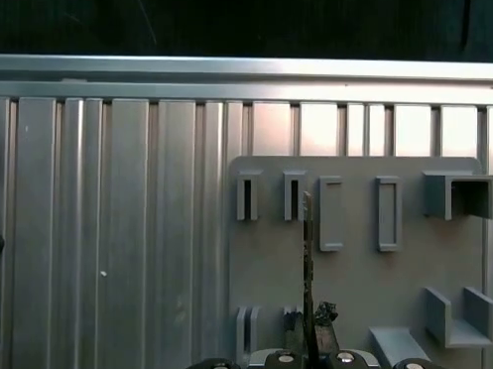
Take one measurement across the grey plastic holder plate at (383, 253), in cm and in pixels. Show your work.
True span: about 20.8 cm
Opposite edges: (231, 266), (481, 268)
Apparent span = sqrt((481 - 231)^2 + (268 - 266)^2) = 250 px
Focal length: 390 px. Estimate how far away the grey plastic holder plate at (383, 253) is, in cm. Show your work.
Distance from the camera = focal length * true span / apparent span = 390 * 20.8 / 250 = 32.4 cm
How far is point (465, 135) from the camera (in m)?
0.331
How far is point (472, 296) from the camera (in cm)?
30.9
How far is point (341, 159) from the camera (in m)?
0.323
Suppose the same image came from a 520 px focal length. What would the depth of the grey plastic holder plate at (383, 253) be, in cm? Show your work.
Distance from the camera = focal length * true span / apparent span = 520 * 20.8 / 250 = 43.3 cm
